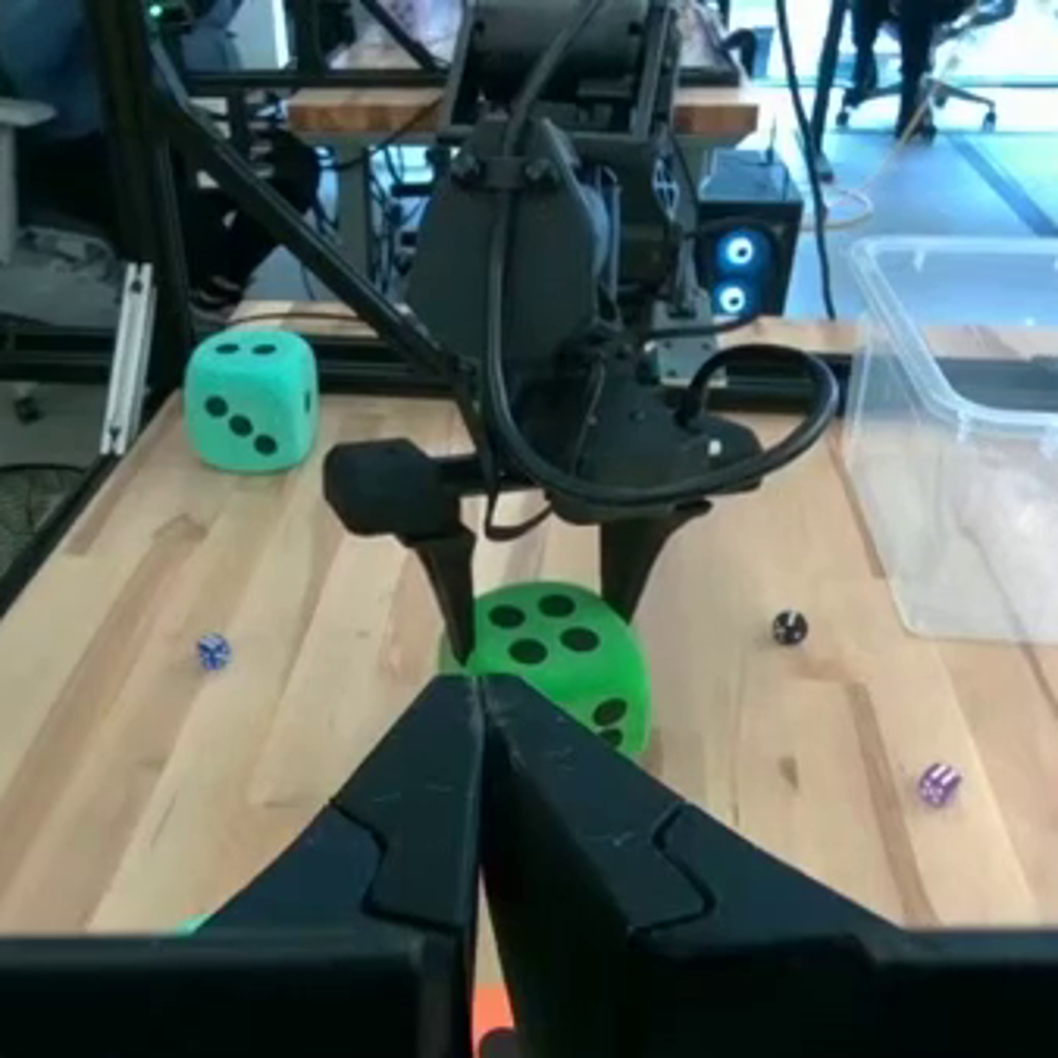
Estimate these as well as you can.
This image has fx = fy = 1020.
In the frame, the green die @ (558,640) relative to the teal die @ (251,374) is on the right.
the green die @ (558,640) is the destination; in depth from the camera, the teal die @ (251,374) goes closer
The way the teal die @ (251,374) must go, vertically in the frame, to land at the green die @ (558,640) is down.
